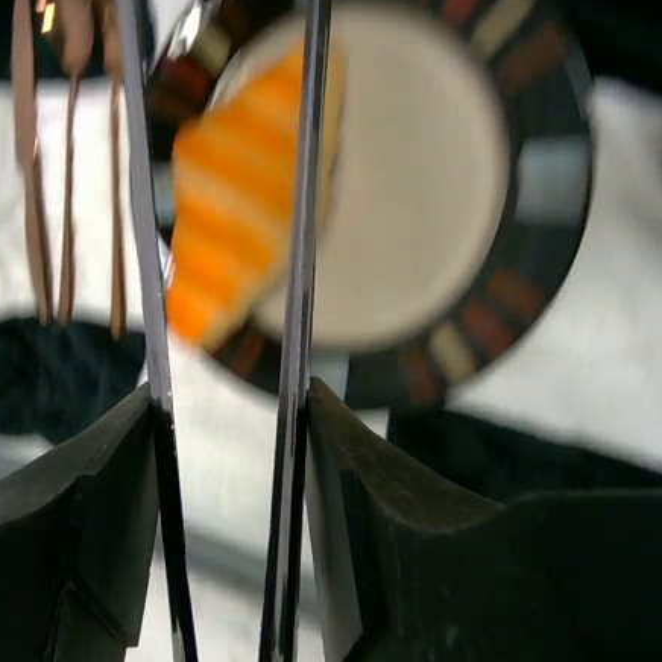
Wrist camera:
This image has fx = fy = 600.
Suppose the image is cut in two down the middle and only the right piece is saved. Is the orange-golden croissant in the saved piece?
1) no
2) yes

1)

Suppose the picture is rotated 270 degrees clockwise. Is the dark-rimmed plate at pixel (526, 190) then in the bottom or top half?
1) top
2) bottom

1)

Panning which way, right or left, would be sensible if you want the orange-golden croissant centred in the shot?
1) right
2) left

2)

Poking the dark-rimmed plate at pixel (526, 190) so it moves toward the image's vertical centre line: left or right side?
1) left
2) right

2)

